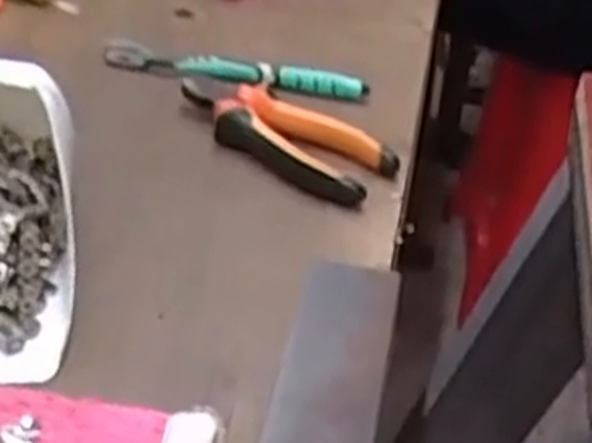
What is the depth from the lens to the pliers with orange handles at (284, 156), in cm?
65.0
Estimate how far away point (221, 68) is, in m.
0.711
